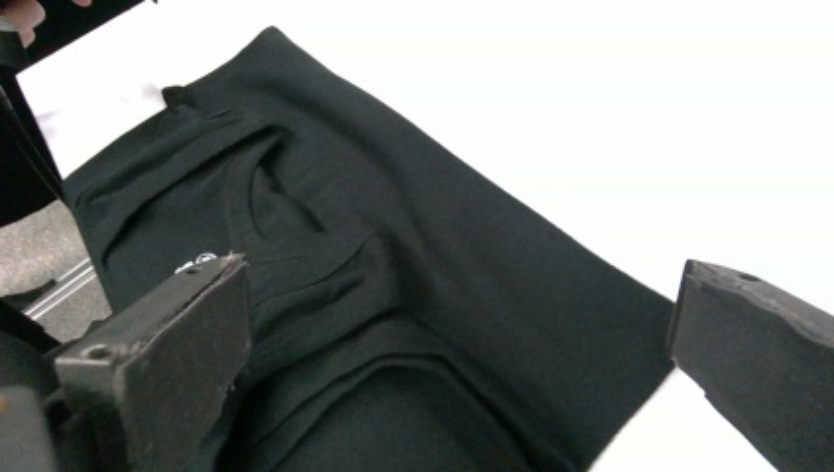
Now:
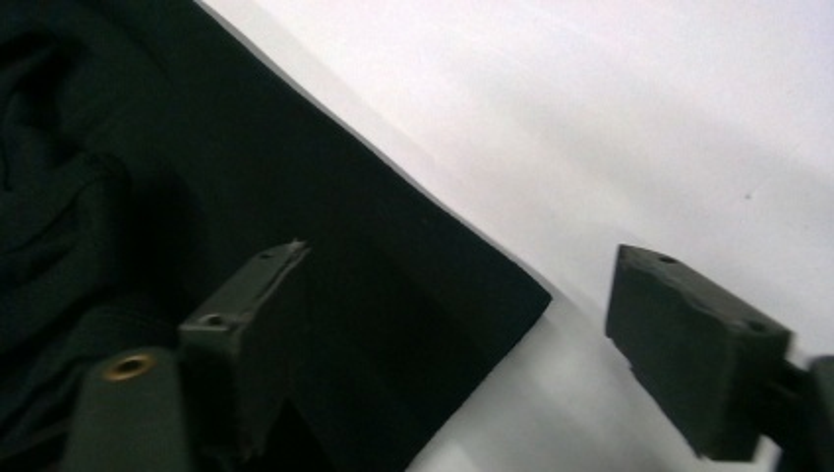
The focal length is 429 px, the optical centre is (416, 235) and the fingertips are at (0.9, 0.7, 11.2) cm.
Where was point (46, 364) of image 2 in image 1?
[341, 362]
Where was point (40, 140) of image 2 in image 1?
[290, 203]
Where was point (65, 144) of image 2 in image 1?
[302, 206]
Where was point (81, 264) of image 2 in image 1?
[376, 291]
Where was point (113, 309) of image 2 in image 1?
[397, 324]
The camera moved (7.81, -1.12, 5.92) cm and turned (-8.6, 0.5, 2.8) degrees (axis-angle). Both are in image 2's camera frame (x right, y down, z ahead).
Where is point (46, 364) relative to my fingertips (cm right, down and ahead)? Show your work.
Match in image 1: (341, 362)
Lens distortion: small
Corrected for the turn = (341, 362) rotated by (8.6, -0.5, -2.8) degrees = (344, 298)
Parallax in x = 344 - 46 = 298 px
Pixels from centre = 344 - 416 = -72 px
Depth = (focal length * move right - pixels from centre * move ahead) / parallax = (429 * 7.81 - (-72) * 5.92) / 298 = (3350.49 - (-426.24)) / 298 = 3776.73 / 298 = 12.7 cm
Right of the camera ≈ -11.1 cm
Down from the camera ≈ 3.9 cm
From the fingertips = (right, down, depth) - fingertips = (-11.1, 3.9, 12.7) - (0.9, 0.7, 11.2) = (-12.0, 3.2, 1.5) cm
Between the fingers? no
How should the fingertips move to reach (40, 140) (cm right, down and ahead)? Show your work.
Match in image 1: (290, 203)
Lens distortion: small
Corrected for the turn = (290, 203) rotated by (8.6, -0.5, -2.8) degrees = (280, 143)
Parallax in x = 280 - 40 = 240 px
Pixels from centre = 280 - 416 = -136 px
Depth = (focal length * move right - pixels from centre * move ahead) / parallax = (429 * 7.81 - (-136) * 5.92) / 240 = (3350.49 - (-805.12)) / 240 = 4155.61 / 240 = 17.3 cm
Right of the camera ≈ -15.3 cm
Down from the camera ≈ -3.9 cm
From the fingertips = (right, down, depth) - fingertips = (-15.3, -3.9, 17.3) - (0.9, 0.7, 11.2) = (-16.2, -4.6, 6.1) cm
Between the fingers? no
